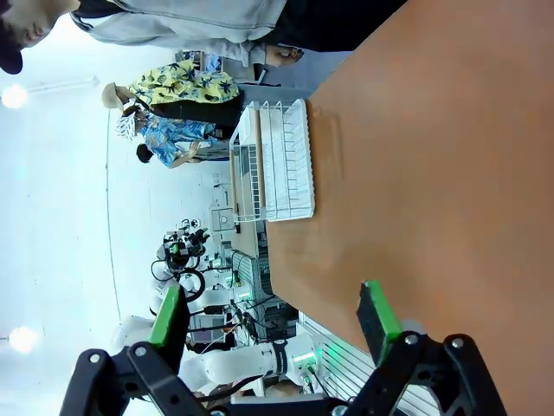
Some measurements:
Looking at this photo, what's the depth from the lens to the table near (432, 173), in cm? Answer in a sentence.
The z-distance from the camera to the table near (432, 173) is 41 cm.
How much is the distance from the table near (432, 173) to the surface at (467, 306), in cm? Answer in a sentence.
The distance of the table near (432, 173) from the surface at (467, 306) is about 19 cm.
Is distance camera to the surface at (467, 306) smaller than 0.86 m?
yep
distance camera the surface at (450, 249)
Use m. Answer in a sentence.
Looking through the camera, the surface at (450, 249) is about 0.38 m away.
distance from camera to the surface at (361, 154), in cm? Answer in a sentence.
In this image, the depth of the surface at (361, 154) is roughly 59 cm.
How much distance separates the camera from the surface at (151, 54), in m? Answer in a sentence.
The camera is separated from the surface at (151, 54) by 3.44 m.
